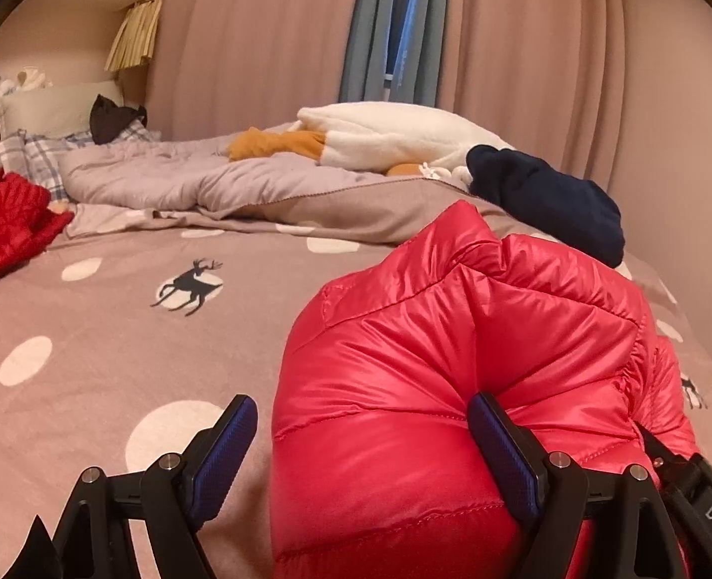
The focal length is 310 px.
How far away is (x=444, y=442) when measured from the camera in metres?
0.086

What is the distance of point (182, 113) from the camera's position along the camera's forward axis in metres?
1.132

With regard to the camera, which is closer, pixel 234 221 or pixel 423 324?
pixel 423 324

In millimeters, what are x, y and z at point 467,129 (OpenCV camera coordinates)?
(247, -366, 599)

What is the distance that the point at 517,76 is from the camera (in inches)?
35.74

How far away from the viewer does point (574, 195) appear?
1.392 feet

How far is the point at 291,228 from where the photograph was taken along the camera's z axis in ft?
1.354

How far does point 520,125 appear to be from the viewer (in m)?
1.007

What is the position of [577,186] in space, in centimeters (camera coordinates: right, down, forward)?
(40.5, -20.1, 44.1)

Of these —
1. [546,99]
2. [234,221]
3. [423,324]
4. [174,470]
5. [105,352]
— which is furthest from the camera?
[546,99]

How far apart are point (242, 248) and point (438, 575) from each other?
1.226ft

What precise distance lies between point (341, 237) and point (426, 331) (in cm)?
31.8

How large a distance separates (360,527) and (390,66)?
4.400 ft

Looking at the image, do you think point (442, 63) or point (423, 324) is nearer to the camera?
point (423, 324)

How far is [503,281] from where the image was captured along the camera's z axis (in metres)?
0.109

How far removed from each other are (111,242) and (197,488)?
1.514 ft

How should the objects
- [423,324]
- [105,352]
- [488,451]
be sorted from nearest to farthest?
[488,451] < [423,324] < [105,352]

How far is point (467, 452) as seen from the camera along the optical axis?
0.082 meters

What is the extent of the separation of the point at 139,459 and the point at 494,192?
1.823ft

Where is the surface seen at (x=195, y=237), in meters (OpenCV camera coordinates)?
(-0.221, -0.075, 0.384)

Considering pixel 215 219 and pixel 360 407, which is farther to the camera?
pixel 215 219

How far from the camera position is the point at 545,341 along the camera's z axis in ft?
0.333

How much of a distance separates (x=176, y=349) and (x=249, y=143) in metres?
0.623
